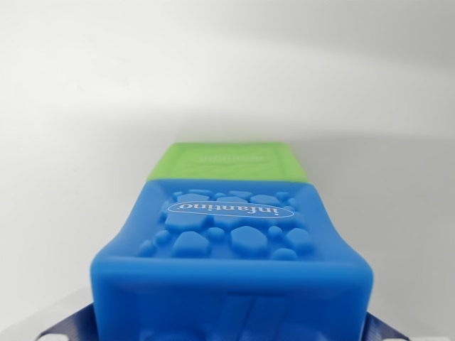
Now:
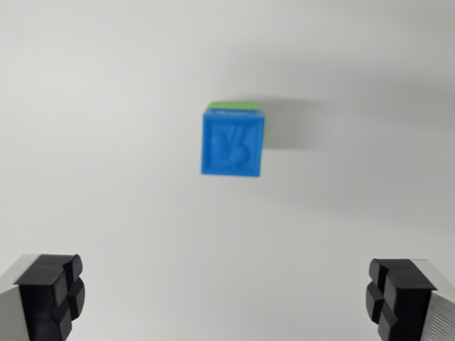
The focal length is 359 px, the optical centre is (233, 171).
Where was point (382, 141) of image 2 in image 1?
out of view
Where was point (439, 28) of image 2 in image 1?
out of view
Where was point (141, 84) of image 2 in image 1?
out of view
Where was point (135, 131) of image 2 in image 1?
out of view
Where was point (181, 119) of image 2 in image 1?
[104, 183]
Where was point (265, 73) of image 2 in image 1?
[310, 69]
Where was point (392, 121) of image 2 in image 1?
out of view
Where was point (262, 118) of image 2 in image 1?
[362, 278]
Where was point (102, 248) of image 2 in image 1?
out of view
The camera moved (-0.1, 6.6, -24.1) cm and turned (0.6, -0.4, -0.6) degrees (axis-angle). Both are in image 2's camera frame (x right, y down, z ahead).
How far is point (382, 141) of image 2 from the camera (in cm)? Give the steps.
Match in image 1: out of view, so can't triangulate
Estimated depth: about 41.5 cm
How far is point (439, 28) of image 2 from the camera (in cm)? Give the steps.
Match in image 1: out of view, so can't triangulate
Estimated depth: about 38.2 cm
